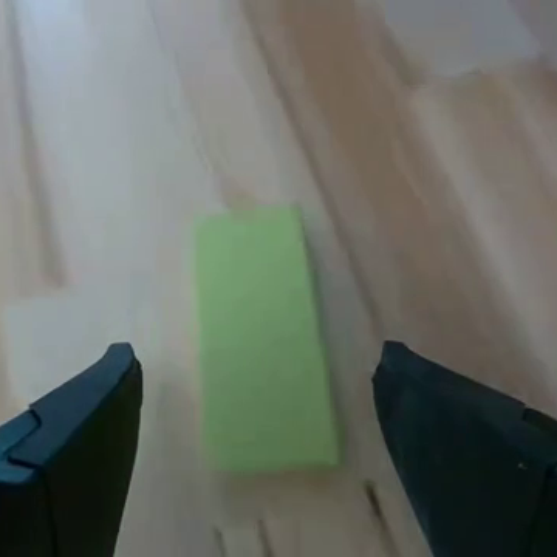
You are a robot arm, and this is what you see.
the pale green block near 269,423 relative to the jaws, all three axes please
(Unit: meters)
Right 0.005 metres, down 0.019 metres, forward 0.008 metres
